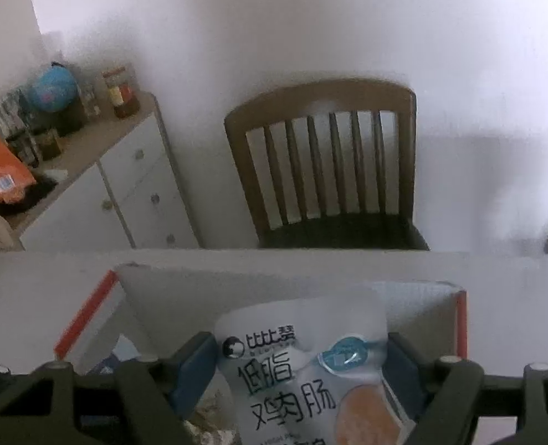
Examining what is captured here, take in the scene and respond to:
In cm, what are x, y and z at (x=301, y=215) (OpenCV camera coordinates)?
(7.2, -2.0, 109.9)

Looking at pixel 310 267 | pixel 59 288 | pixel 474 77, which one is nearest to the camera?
pixel 310 267

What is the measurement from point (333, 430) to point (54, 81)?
1.158 metres

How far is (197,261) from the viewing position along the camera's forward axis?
1.619 feet

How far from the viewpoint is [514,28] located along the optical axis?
0.768 m

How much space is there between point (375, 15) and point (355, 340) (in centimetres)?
90.3

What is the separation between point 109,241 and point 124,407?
2.936 feet

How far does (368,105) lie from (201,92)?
439 millimetres

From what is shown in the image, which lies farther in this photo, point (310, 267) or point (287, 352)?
point (310, 267)

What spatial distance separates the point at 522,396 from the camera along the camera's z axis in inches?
2.81

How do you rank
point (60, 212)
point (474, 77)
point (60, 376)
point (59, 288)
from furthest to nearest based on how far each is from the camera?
1. point (474, 77)
2. point (60, 212)
3. point (59, 288)
4. point (60, 376)

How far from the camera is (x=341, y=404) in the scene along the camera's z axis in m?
0.127

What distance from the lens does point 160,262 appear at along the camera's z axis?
0.511m

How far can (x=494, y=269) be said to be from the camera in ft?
1.263

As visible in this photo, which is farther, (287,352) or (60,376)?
(287,352)

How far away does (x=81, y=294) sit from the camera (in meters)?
0.484

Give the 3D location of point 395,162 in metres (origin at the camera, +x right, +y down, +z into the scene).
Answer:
(0.304, -0.153, 1.000)

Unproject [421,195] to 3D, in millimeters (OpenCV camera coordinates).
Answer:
(406, -78, 1087)

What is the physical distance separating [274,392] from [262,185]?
950 millimetres

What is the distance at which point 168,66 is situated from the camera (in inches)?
40.48

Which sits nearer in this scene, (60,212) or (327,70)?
(60,212)

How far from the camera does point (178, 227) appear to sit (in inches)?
47.55

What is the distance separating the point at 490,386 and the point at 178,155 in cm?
117.6
